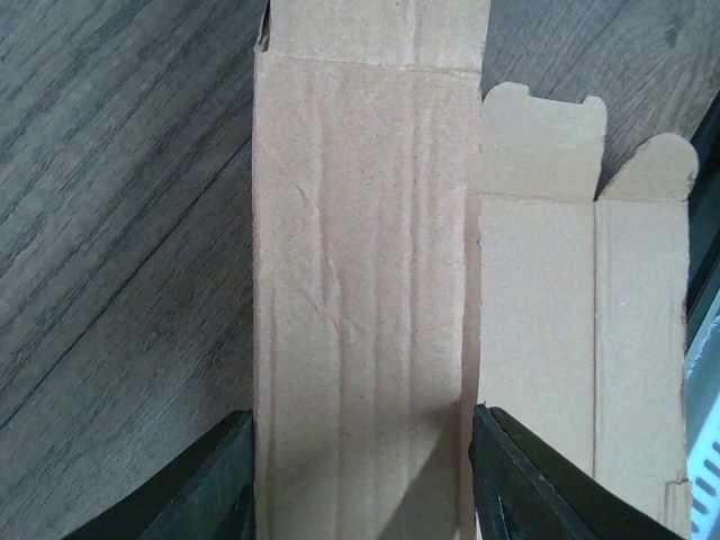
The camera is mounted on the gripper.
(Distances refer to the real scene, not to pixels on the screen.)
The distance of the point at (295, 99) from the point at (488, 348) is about 14.3 cm.
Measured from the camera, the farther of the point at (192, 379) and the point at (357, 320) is the point at (192, 379).
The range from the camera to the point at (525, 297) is 20.4 cm.
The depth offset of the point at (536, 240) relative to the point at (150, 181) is 4.6 cm.
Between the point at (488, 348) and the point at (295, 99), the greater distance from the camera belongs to the point at (488, 348).
